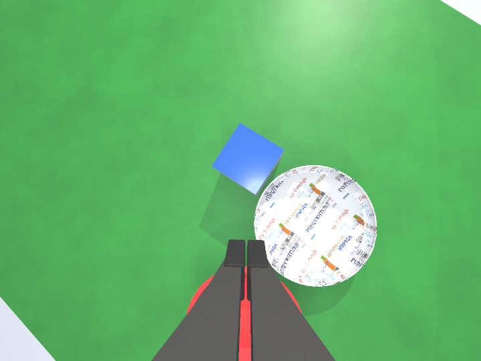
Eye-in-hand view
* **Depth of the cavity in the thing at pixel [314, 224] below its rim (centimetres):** 2.5 centimeters
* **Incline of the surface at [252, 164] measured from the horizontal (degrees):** 0 deg
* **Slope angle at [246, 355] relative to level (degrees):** 50 deg
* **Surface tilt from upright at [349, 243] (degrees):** 58 deg
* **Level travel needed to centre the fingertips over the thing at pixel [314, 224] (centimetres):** 6.0 centimeters
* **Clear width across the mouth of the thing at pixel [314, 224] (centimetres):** 11.5 centimeters
